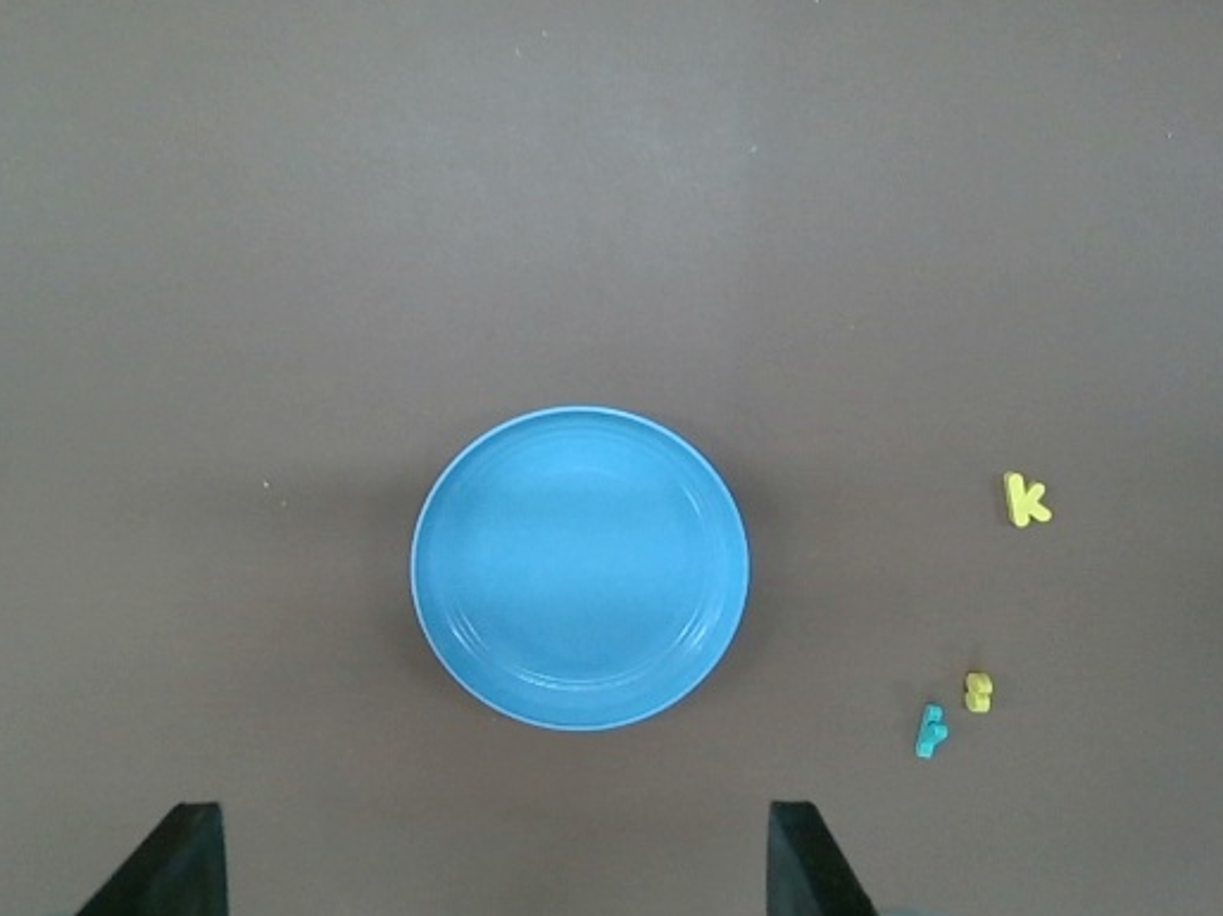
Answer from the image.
Query: How about the blue plate, does it exceed 0.4 m across? Yes or no?
Result: No.
Query: In this picture, how far from the camera is the blue plate (m)? A rough figure will do.
Result: 0.56 m.
